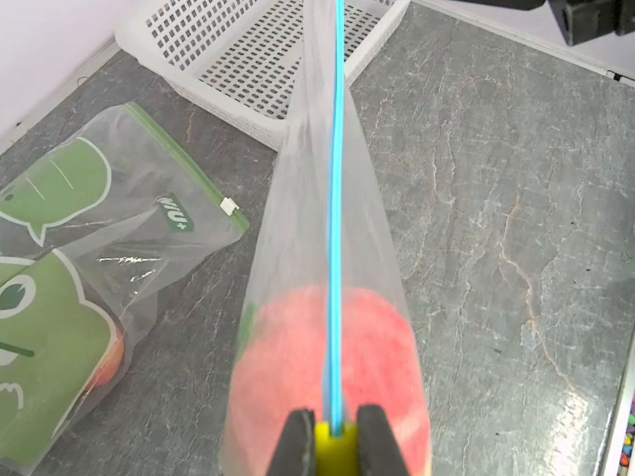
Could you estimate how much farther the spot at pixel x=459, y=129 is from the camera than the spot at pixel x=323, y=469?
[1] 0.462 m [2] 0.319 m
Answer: 1
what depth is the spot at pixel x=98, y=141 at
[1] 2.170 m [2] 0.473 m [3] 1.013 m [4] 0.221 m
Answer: 2
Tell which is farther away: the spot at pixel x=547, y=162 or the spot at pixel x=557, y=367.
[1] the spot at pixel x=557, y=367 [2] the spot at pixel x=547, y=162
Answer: 2
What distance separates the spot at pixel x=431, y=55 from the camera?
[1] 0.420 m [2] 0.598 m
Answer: 2
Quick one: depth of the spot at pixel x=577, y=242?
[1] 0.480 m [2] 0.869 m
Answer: 1
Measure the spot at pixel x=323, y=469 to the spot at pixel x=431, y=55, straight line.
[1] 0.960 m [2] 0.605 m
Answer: 2
